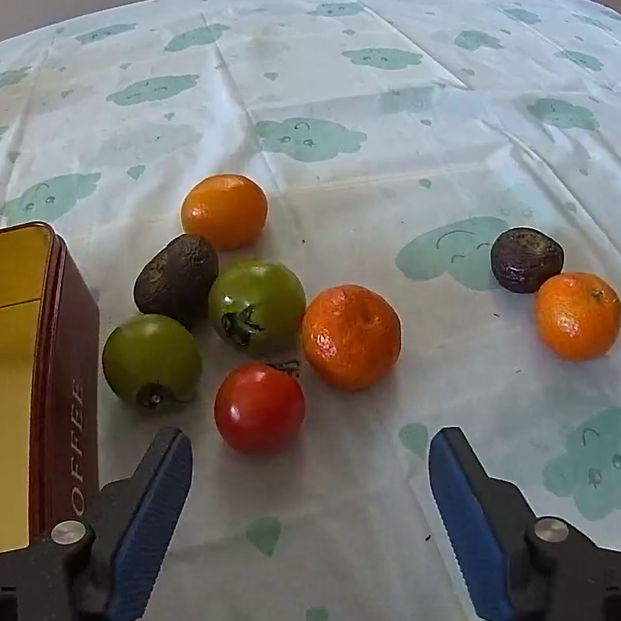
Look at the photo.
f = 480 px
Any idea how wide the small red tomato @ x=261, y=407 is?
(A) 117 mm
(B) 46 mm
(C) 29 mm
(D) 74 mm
C
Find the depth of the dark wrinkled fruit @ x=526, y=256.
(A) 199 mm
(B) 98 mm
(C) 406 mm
A
